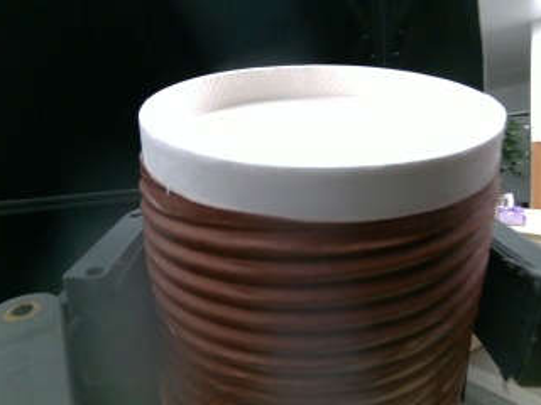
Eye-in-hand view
distance camera the spot at pixel (x=464, y=58)
1. 1.33 m 2. 0.71 m
1
How far from the camera would you say the spot at pixel (x=56, y=213) is?
1. 0.72 m 2. 1.14 m 3. 0.29 m 4. 0.46 m
2
In terms of depth, which comes first from the camera: the spot at pixel (x=34, y=64) or the spot at pixel (x=508, y=166)?
1. the spot at pixel (x=34, y=64) 2. the spot at pixel (x=508, y=166)
1
Is the spot at pixel (x=533, y=22) less than 1.9 m away from where the picture was taken?
1. Yes 2. No
2
How much distance separates the camera from the spot at pixel (x=24, y=167)?
1. 1.57 m 2. 1.08 m
2
Can you measure the spot at pixel (x=34, y=64) to the spot at pixel (x=56, y=213)?
1. 0.10 m 2. 0.44 m 3. 0.21 m 4. 0.93 m
2
I want to know how far the spot at pixel (x=479, y=54) is from the camera.
1. 0.86 m 2. 1.30 m
2
